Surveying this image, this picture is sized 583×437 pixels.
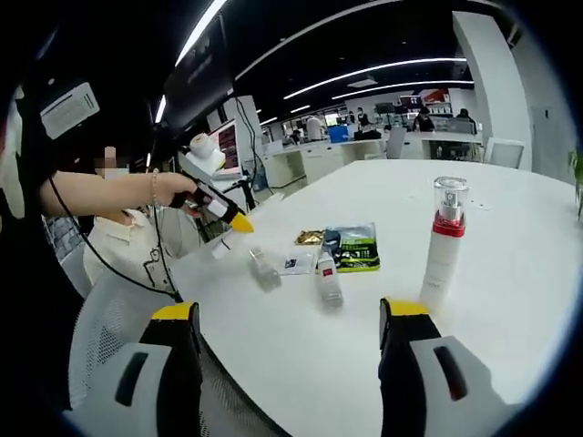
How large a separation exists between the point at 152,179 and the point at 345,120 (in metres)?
6.01

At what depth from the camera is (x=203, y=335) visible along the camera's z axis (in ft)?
0.82

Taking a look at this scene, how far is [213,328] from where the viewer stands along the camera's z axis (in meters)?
0.27

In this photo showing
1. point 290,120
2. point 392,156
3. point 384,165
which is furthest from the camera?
point 290,120

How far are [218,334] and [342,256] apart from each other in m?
0.26

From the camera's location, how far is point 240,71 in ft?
9.85

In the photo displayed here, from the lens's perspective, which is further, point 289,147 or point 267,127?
point 267,127

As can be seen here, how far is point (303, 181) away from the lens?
3.92 metres

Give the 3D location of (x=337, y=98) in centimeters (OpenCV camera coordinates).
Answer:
(151.6, -375.5, 504.8)

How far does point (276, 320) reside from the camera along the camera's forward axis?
0.26m

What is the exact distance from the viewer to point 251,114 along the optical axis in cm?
453.1

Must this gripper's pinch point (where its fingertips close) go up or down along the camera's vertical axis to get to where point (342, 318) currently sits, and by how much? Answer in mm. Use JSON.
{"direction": "down", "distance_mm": 82}

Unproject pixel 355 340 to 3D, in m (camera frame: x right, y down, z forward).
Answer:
(0.083, 0.151, 0.195)

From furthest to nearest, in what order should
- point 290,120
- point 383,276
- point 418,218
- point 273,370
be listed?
point 290,120 > point 418,218 > point 383,276 > point 273,370

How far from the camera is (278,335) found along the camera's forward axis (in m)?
0.23

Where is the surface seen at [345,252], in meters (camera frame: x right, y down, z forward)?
(0.110, 0.066, 0.359)

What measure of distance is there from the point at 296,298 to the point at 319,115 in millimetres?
6062

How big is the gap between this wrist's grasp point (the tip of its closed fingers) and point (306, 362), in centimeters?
13.2

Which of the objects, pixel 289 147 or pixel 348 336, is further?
pixel 289 147

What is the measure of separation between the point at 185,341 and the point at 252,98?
226.46 inches

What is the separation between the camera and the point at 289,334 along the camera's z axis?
23.1 centimetres

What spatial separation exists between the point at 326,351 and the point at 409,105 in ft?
18.16

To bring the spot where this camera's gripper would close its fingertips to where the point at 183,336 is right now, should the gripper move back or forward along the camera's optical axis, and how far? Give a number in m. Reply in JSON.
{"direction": "back", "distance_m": 0.060}

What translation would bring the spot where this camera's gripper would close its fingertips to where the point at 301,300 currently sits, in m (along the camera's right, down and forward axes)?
(0.009, 0.075, 0.157)

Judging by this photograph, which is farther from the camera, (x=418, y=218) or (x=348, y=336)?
(x=418, y=218)

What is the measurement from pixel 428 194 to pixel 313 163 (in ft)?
8.67

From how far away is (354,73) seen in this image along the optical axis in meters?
3.70
